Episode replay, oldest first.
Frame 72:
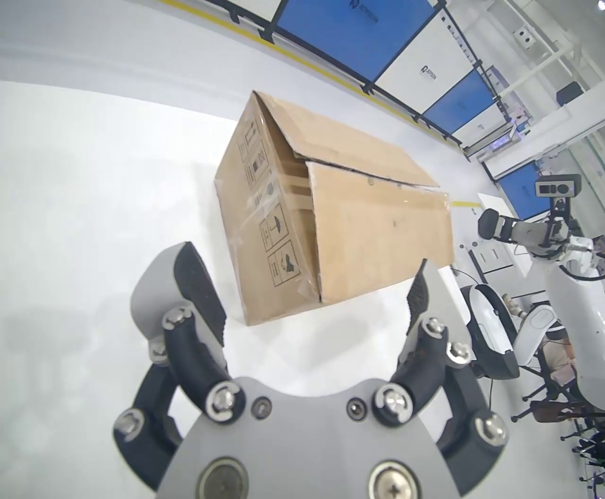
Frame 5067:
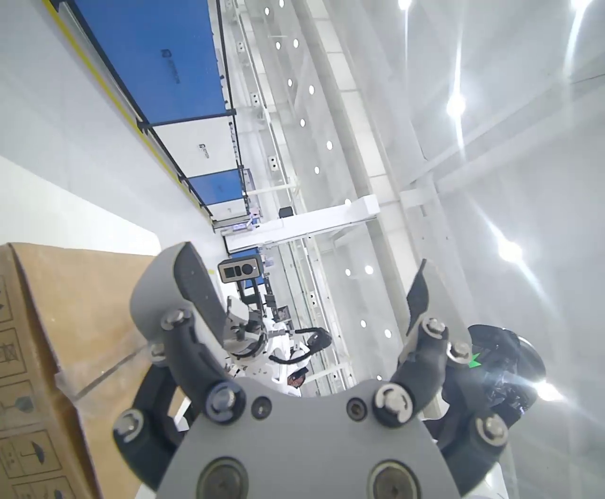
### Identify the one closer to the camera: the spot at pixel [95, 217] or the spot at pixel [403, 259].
spot at pixel [95, 217]

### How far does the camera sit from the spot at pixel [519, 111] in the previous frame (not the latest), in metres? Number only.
4.501

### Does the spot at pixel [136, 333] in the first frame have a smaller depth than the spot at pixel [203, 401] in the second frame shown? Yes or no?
No.

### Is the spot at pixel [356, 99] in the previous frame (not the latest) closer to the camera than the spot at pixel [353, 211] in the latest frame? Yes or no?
Yes.

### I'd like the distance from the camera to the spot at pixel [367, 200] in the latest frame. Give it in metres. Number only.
5.242

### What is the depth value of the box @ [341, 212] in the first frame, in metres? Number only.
0.209

